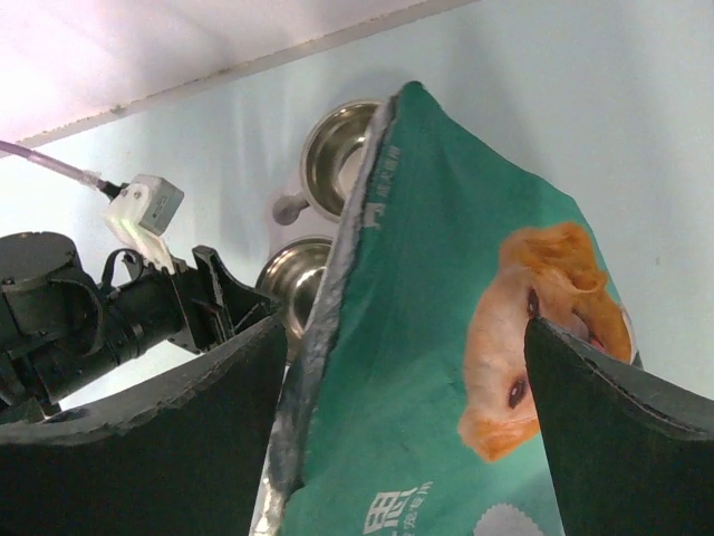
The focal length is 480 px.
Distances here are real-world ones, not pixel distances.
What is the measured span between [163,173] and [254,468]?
2.006 ft

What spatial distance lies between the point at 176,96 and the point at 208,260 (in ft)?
1.252

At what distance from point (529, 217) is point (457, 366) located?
74 millimetres

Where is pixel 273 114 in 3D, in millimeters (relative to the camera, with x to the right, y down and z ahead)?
(-101, -191, 609)

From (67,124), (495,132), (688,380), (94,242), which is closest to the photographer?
(688,380)

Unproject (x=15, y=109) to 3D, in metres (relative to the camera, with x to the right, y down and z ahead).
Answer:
(-0.471, -0.219, 0.712)

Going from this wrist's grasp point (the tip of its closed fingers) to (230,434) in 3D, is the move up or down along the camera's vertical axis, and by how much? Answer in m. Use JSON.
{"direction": "down", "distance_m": 0.018}

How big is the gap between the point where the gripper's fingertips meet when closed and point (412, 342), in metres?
0.019

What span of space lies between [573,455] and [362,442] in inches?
3.01

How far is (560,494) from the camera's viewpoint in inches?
4.39

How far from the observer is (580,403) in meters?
0.096

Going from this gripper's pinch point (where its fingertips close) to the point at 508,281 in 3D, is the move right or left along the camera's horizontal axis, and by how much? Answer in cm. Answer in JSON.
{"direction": "right", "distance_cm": 4.8}

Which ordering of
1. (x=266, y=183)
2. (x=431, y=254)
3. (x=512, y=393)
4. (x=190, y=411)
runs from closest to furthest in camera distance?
1. (x=190, y=411)
2. (x=431, y=254)
3. (x=512, y=393)
4. (x=266, y=183)

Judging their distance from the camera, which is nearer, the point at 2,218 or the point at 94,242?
the point at 94,242

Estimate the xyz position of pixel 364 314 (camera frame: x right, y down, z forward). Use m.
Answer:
(0.003, 0.015, 0.153)

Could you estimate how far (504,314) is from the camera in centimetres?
19.0

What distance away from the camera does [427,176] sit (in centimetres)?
16.5

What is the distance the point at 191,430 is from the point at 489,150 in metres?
0.152

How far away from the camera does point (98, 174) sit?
70.2cm

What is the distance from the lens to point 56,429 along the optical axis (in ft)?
0.245

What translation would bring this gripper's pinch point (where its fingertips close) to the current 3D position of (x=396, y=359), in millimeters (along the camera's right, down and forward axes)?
(-1, 13, 14)

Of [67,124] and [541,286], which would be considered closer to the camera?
[541,286]

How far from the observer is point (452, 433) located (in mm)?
185

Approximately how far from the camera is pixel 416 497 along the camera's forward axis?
18.7 cm

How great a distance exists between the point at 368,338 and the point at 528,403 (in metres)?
0.092

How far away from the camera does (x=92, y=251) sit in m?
0.688

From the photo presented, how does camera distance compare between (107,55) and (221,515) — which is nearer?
(221,515)
